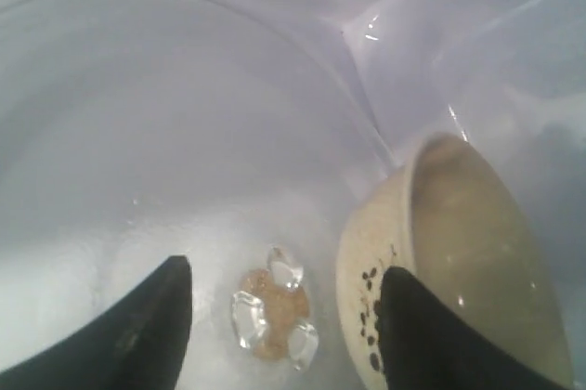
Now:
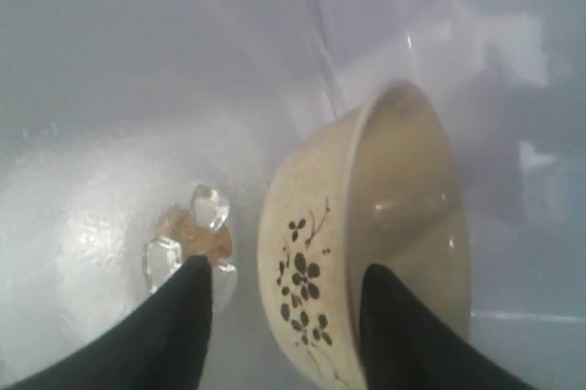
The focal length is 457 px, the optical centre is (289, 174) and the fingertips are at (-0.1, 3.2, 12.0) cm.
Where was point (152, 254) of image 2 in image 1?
[239, 310]
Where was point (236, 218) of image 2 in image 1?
[311, 279]
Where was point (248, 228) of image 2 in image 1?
[323, 290]
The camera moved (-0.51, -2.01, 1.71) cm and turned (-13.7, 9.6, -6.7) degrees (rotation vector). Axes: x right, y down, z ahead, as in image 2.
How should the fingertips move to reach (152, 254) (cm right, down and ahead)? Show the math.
In image 1: (239, 310)
Lens distortion: small
Corrected for the turn = (239, 310) rotated by (13.7, -9.6, 6.7) degrees = (153, 188)
Parallax in y = 188 − 254 = -66 px
Pixels from centre = 188 − 174 = 14 px
Depth = (focal length × move down − pixels from centre × move ahead) ÷ parallax = (457 × (-2.01) − 14 × 1.71) ÷ (-66) = (-918.57 − 23.94) ÷ (-66) = -942.51 ÷ (-66) = 14.3 cm
Right of the camera = (x − centre x) × depth ÷ focal length = (152 − 289) × 14.3 ÷ 457 = -4.3 cm
Down from the camera = (y − centre y) × depth ÷ focal length = (254 − 174) × 14.3 ÷ 457 = 2.5 cm
Offset = (right, down, depth) − fingertips = (-4.3, 2.5, 14.3) − (-0.1, 3.2, 12.0) = (-4.2, -0.7, 2.3) cm
Between the fingers? no
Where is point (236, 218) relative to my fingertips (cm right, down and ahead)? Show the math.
In image 1: (311, 279)
Lens distortion: small
Corrected for the turn = (311, 279) rotated by (13.7, -9.6, 6.7) degrees = (229, 166)
Parallax in y = 166 − 218 = -52 px
Pixels from centre = 166 − 174 = -8 px
Depth = (focal length × move down − pixels from centre × move ahead) ÷ parallax = (457 × (-2.01) − (-8) × 1.71) ÷ (-52) = (-918.57 − (-13.68)) ÷ (-52) = -904.89 ÷ (-52) = 17.4 cm
Right of the camera = (x − centre x) × depth ÷ focal length = (236 − 289) × 17.4 ÷ 457 = -2.0 cm
Down from the camera = (y − centre y) × depth ÷ focal length = (218 − 174) × 17.4 ÷ 457 = 1.7 cm
Offset = (right, down, depth) − fingertips = (-2.0, 1.7, 17.4) − (-0.1, 3.2, 12.0) = (-1.9, -1.5, 5.4) cm
Between the fingers? no
